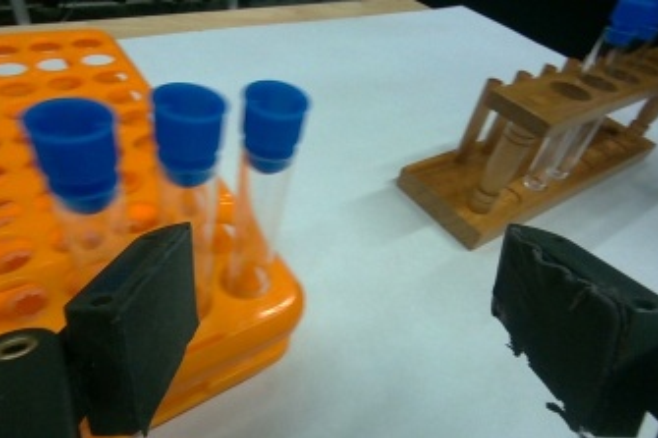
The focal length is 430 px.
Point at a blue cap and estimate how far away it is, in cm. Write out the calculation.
Pixel: (189, 107)
Endpoints: (188, 85), (188, 185)
Size in the image = 185 - 85 = 100 px
True size ≈ 2.2 cm
Depth = focal length · true size / size in the image = 430 · 2.2 / 100 = 9.5 cm
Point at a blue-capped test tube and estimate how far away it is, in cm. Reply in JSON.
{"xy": [275, 101], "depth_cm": 10.5}
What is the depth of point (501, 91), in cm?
20.9
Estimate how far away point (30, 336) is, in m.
0.064
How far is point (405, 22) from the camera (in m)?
0.518
